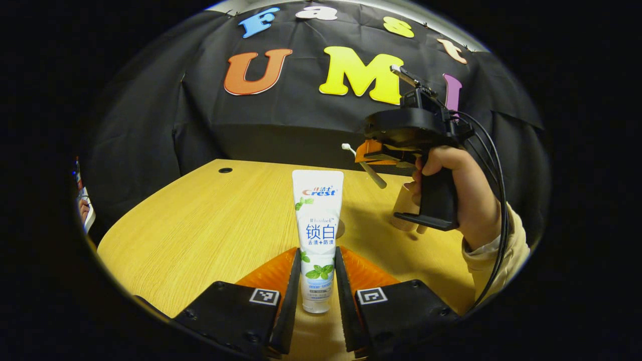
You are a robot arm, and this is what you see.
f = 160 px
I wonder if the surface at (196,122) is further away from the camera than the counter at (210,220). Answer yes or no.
Yes.
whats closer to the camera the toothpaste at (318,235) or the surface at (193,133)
The toothpaste at (318,235).
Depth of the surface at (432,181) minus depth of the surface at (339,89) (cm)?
-37.0 cm.
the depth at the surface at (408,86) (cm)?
46.6 cm.
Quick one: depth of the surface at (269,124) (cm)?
53.2 cm.
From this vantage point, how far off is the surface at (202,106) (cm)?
45.1 cm.
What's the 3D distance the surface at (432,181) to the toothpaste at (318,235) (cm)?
12.0 cm.
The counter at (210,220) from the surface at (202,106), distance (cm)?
57.1 cm.
